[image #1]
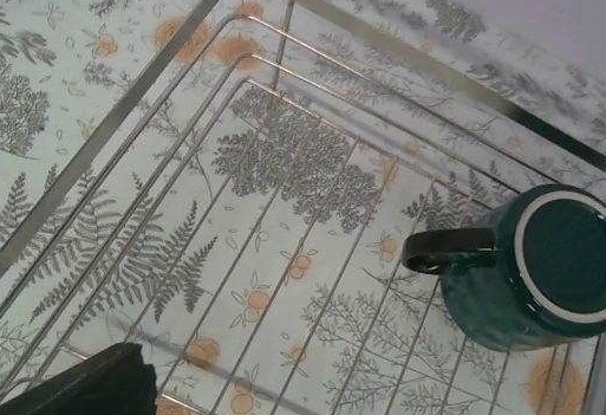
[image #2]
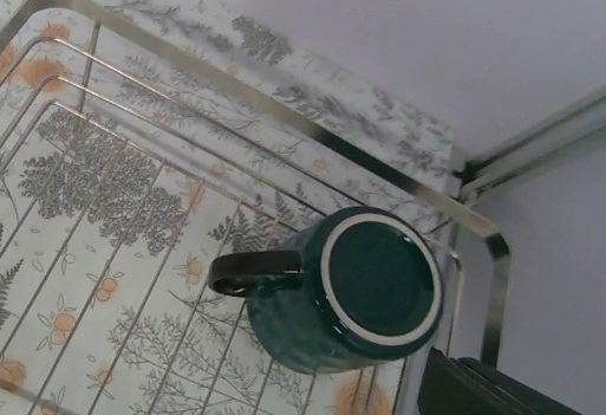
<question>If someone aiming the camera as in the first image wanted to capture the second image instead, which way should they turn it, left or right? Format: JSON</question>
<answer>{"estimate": "right"}</answer>
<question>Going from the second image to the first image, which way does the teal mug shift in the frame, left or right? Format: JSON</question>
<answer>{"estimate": "right"}</answer>
